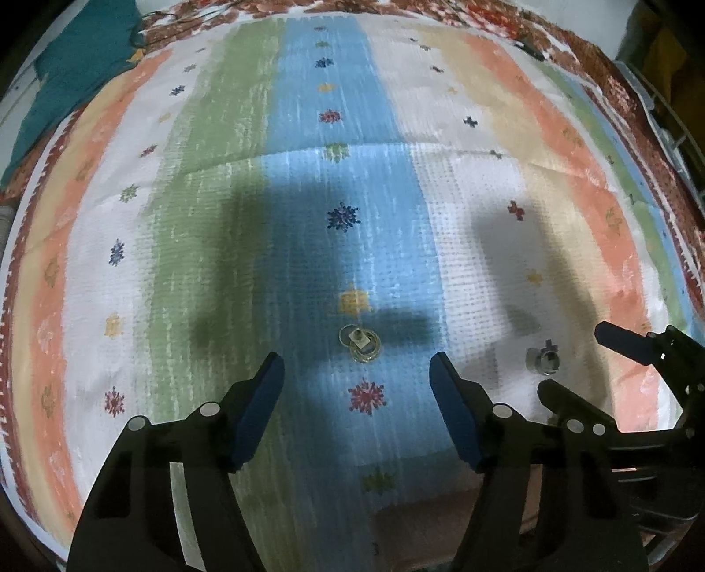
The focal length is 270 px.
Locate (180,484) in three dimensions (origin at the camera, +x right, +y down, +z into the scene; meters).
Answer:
(-0.116, 0.127, 0.114)

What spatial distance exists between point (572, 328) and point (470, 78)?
0.32m

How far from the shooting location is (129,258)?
0.15 meters

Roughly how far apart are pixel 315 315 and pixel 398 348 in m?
0.05

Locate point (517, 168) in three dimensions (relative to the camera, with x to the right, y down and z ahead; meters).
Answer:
(0.150, -0.115, 0.204)

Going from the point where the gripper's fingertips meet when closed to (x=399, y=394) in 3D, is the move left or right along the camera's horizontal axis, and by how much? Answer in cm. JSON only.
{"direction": "right", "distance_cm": 2.6}

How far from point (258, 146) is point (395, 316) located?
173 mm

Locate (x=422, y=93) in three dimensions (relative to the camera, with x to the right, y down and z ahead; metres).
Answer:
(0.070, -0.211, 0.227)

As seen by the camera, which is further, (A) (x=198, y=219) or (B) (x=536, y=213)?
(B) (x=536, y=213)

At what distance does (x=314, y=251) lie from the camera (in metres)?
0.17

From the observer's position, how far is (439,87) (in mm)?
234

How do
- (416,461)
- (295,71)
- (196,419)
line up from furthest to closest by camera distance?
(295,71) → (416,461) → (196,419)

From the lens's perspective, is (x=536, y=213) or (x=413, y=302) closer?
(x=413, y=302)

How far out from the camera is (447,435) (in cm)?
14.7

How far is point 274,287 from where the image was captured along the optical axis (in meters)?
0.16

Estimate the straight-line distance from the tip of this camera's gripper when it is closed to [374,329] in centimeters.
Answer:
3.5

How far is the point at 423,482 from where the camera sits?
0.14 m

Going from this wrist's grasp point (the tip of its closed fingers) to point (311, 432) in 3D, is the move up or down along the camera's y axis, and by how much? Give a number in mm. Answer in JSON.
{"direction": "down", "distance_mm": 47}

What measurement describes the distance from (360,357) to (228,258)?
0.10 meters

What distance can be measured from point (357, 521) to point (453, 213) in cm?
22.2

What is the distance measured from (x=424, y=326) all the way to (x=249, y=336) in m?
0.11

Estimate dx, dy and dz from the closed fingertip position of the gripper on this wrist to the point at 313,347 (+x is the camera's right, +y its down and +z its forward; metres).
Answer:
(-0.025, -0.001, 0.024)

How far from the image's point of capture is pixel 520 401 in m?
0.15

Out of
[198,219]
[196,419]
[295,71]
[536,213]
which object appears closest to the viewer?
[196,419]

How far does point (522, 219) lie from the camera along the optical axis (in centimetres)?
18.9

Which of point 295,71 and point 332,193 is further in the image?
point 295,71

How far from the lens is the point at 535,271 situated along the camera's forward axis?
0.18m
